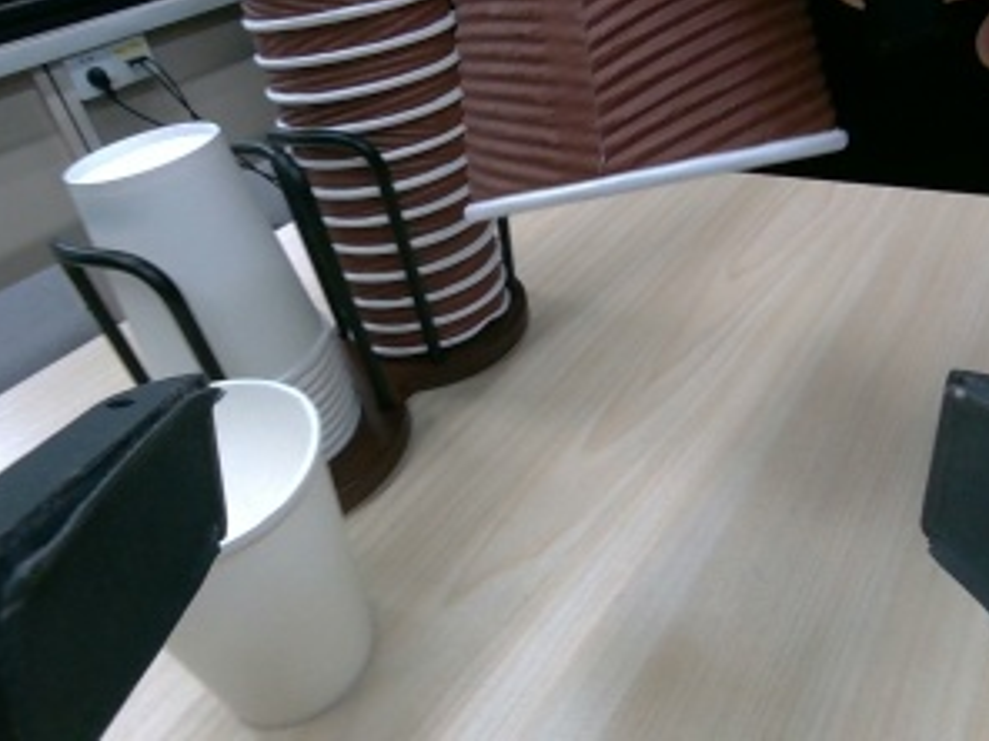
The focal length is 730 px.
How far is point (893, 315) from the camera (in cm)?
33.9
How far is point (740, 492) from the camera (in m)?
0.270
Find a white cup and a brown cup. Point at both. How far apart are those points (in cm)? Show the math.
White cup: at (265, 575), depth ≈ 18.4 cm
Brown cup: at (626, 55), depth ≈ 13.9 cm
Offset across the image ≈ 14.3 cm
Depth offset = 18.4 - 13.9 = 4.5 cm
Distance = √(offset across the image² + depth offset²) = √(14.3² + 4.5²) = 15.0 cm
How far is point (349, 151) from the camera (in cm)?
29.7
